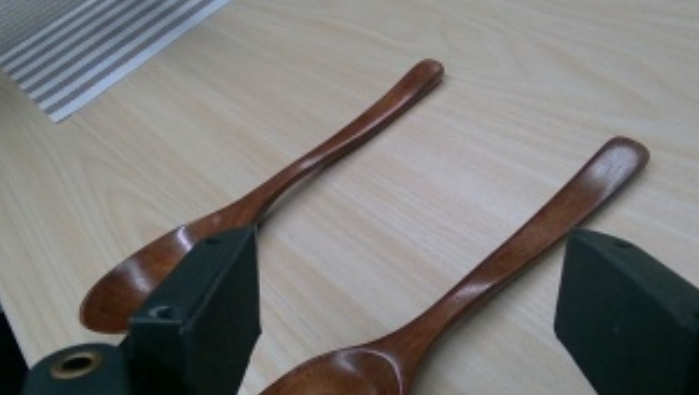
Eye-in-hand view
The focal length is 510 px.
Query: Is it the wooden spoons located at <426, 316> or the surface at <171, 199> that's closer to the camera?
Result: The wooden spoons located at <426, 316>
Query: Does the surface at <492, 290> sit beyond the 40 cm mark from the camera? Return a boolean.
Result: False
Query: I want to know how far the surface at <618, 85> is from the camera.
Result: 21.0 cm
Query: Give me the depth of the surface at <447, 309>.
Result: 15.6 cm
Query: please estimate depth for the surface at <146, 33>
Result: 36.7 cm
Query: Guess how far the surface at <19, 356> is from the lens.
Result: 32.0 cm
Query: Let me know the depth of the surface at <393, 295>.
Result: 17.7 cm
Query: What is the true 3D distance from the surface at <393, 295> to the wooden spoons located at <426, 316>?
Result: 2.2 cm
